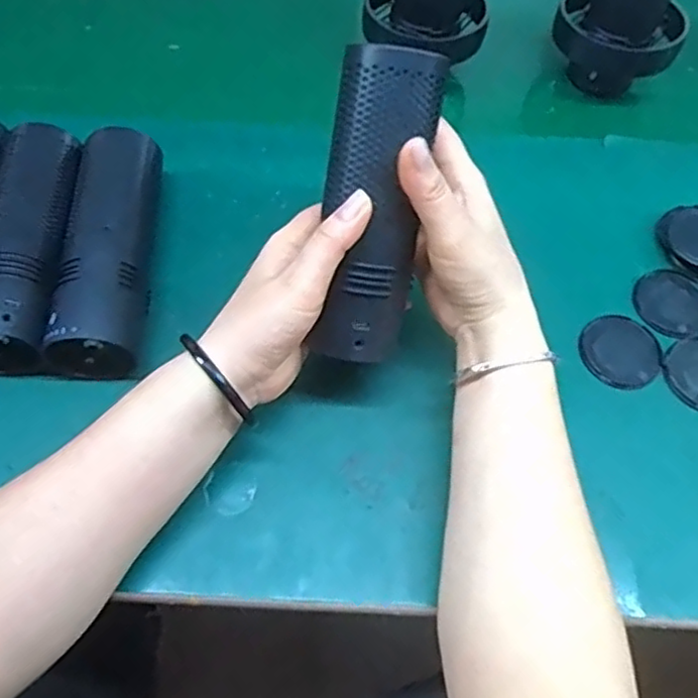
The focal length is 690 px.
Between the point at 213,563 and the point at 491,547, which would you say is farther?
the point at 213,563

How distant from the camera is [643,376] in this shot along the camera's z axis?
44.8 centimetres

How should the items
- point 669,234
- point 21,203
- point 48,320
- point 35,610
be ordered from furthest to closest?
point 669,234, point 21,203, point 48,320, point 35,610

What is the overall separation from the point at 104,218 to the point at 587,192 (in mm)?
338

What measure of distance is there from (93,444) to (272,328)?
0.106 meters

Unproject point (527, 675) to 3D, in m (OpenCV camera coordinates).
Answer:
(0.078, 0.143, 0.326)

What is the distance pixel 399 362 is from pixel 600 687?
192mm

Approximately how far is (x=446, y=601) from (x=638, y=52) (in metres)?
0.432

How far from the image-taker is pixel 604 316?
18.12 inches

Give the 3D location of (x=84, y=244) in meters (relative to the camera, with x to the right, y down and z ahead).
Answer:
(-0.164, -0.065, 0.414)

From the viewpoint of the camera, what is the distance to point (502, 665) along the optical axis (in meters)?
0.329

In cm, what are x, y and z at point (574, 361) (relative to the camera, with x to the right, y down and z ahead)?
(14.2, 0.7, 44.6)

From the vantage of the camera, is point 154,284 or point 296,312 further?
point 154,284

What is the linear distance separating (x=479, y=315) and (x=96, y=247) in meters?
0.233

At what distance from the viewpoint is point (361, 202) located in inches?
13.34

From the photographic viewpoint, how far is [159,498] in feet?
1.139

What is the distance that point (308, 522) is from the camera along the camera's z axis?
40.5 centimetres

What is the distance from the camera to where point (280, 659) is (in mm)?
1017

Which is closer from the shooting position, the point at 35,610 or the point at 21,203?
the point at 35,610

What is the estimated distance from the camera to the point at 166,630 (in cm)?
99.9

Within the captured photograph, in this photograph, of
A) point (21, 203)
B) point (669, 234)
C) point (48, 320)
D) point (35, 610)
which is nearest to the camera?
point (35, 610)

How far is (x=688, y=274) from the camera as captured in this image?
18.79 inches

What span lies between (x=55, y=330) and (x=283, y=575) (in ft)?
0.607
